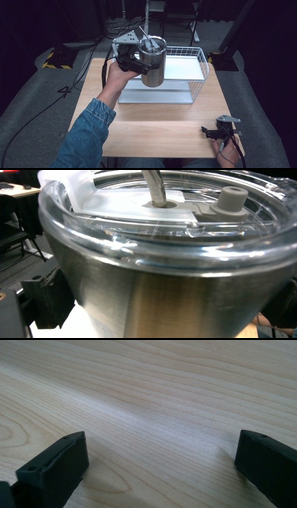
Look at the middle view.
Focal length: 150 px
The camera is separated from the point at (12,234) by 130 cm.
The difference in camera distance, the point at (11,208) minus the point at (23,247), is -49 cm.
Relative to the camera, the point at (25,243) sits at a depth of 168 cm.
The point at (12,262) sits 156 cm from the camera.
